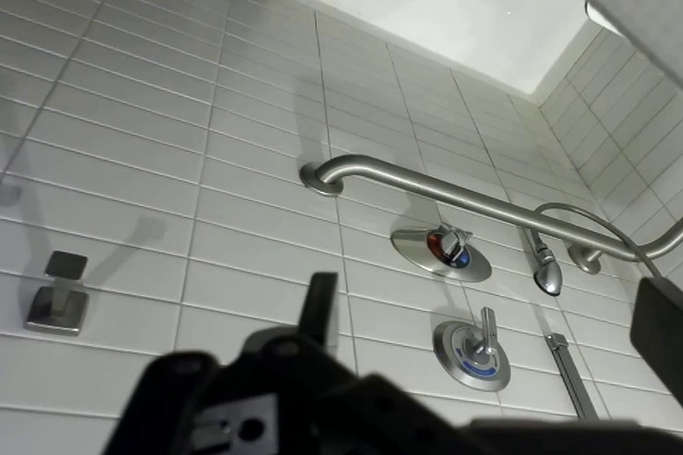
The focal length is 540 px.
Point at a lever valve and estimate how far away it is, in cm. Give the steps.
Pixel: (472, 358)
Opposite edges: (460, 320), (482, 391)
Apparent size = √((482 - 460)² + (391 - 320)²) = 74 px
True size ≈ 11.3 cm
Depth = focal length · true size / apparent size = 540 · 11.3 / 74 = 82.5 cm
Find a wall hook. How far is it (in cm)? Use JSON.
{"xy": [58, 305], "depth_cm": 56.5}
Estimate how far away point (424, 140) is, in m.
1.26
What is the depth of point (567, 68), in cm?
174.6
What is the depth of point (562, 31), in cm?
170.4
